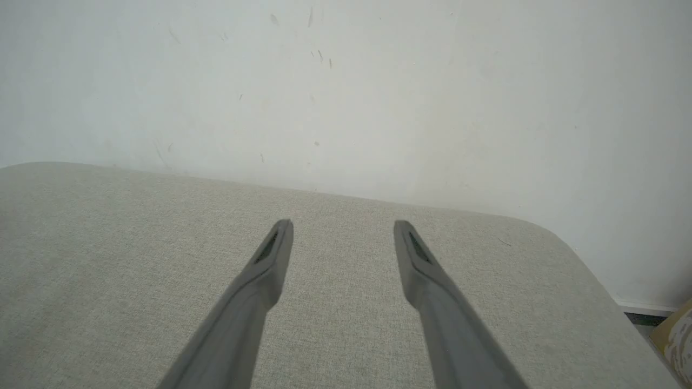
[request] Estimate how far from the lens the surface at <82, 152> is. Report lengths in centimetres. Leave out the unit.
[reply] 67.0
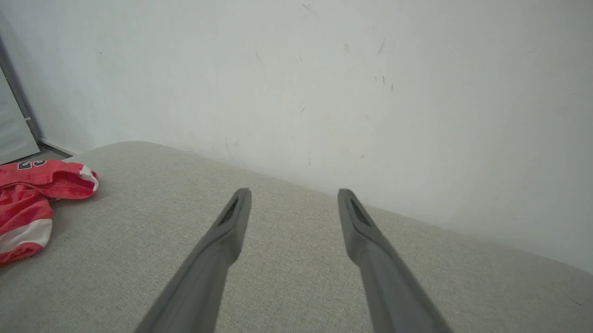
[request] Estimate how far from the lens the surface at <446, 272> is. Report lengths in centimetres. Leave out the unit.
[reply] 29.2
